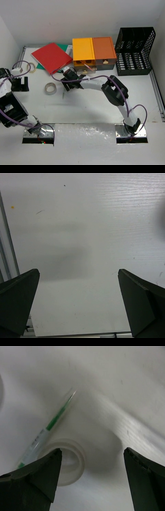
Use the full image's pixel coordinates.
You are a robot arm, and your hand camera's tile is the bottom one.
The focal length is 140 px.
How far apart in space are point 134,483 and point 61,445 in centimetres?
8.9

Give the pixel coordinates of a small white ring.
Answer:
[72, 461]

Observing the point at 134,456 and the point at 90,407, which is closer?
the point at 134,456

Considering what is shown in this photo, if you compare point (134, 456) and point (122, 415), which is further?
point (122, 415)

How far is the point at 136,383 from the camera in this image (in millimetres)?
146

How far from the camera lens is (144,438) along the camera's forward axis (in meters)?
0.15

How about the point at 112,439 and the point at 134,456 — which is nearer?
the point at 134,456

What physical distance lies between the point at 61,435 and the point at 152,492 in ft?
0.36

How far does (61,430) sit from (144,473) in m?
0.10

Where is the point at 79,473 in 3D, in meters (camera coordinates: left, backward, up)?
(0.003, -0.163, -0.054)

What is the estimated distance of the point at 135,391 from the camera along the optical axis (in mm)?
147

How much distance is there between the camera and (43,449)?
162 mm

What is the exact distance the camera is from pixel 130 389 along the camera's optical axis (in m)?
0.15

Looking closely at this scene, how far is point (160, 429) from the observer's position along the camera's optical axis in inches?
5.98

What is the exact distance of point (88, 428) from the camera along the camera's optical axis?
0.16 m

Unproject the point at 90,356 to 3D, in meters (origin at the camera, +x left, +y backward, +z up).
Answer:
(-0.008, -0.145, 0.077)

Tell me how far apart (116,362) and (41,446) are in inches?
4.99

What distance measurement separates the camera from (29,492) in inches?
2.99

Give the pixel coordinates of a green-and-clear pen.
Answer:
(53, 422)
